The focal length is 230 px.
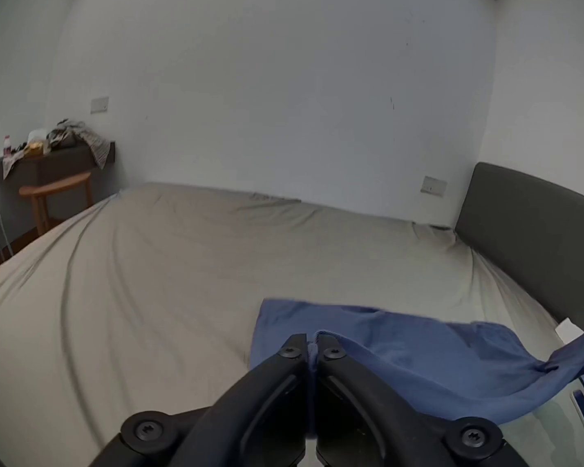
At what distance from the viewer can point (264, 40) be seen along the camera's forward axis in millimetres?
939

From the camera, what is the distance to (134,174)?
123.8 centimetres

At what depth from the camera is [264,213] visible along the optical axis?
3.358 ft

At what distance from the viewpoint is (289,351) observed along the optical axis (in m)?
0.09

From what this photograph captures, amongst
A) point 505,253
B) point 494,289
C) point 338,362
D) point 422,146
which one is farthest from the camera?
point 422,146

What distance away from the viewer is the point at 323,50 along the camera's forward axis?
3.132 feet

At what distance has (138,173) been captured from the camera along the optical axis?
1.24 metres

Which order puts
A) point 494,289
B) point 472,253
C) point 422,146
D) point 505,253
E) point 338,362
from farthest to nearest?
point 422,146
point 472,253
point 505,253
point 494,289
point 338,362

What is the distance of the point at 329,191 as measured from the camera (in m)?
1.26

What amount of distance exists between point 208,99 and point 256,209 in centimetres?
67.5

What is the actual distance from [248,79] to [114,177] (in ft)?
3.50

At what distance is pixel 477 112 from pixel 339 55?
921 mm

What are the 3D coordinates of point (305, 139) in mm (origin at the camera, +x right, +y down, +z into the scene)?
(62, -492, 1152)

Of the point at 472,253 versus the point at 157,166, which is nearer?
the point at 472,253

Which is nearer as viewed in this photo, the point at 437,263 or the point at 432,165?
the point at 437,263

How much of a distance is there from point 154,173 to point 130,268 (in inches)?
36.91

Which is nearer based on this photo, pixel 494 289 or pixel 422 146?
pixel 494 289

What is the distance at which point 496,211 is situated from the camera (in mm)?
904

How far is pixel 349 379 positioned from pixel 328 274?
0.60 meters

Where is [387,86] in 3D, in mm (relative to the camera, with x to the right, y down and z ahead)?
(492, -796, 1009)

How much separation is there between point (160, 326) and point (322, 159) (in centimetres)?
107.3

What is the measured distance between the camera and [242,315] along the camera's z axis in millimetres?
463

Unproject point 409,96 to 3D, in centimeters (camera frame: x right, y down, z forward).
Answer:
(62.4, -76.0, 101.8)
